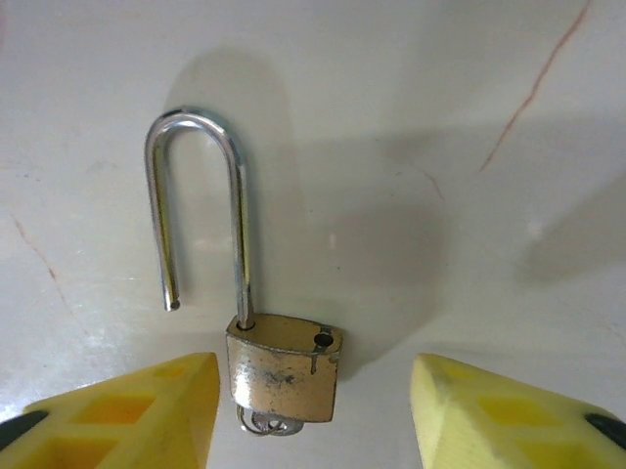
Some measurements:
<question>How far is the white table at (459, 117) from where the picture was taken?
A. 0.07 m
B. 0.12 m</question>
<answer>A. 0.07 m</answer>
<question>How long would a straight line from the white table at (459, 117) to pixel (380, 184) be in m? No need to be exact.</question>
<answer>0.02 m</answer>
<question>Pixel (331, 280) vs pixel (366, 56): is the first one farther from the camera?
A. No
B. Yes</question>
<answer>B. Yes</answer>
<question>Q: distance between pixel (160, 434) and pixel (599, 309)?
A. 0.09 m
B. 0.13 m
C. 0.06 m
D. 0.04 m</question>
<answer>A. 0.09 m</answer>
